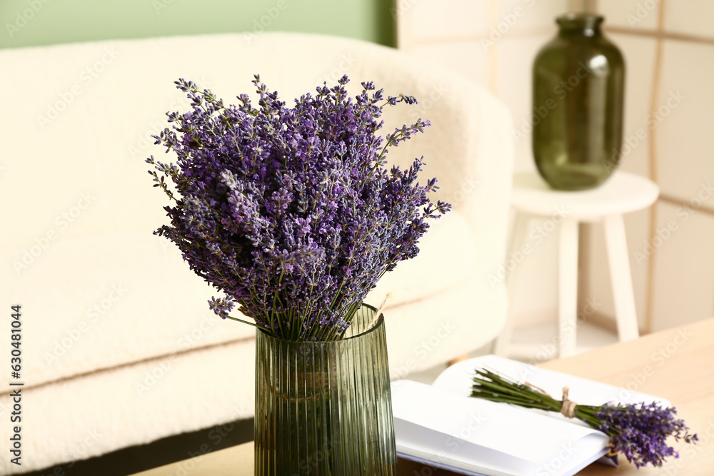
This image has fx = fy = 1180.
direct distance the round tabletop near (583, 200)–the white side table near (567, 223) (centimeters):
6
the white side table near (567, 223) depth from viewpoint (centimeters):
253
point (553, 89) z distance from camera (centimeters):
256
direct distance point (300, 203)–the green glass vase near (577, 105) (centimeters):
137
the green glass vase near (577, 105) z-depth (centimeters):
255
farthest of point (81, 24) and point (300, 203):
point (81, 24)
